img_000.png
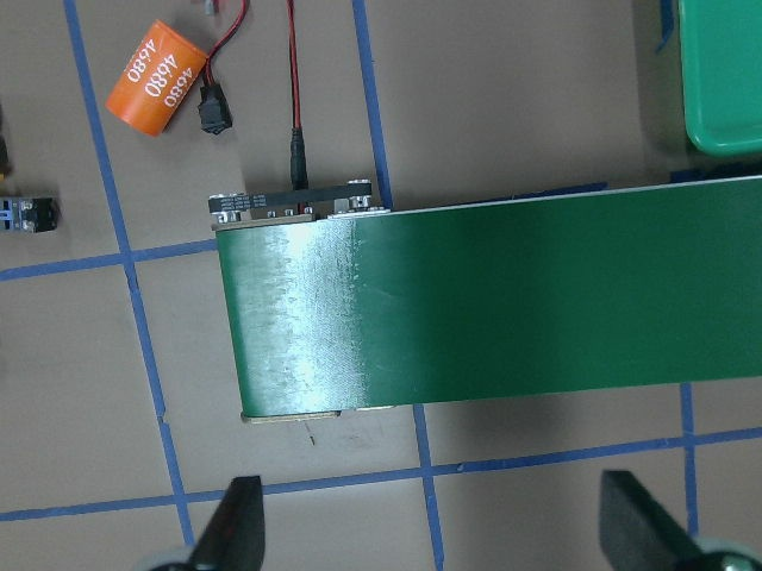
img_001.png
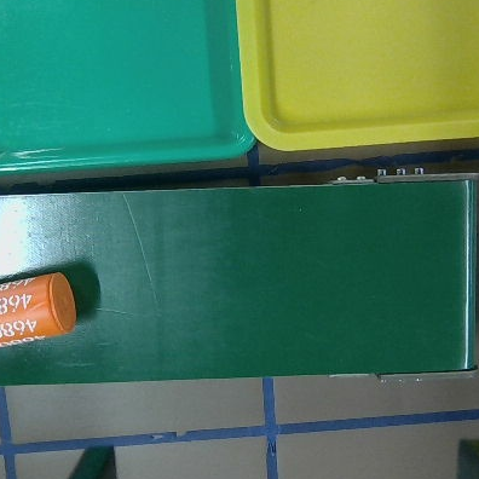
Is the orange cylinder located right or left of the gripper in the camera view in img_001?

left

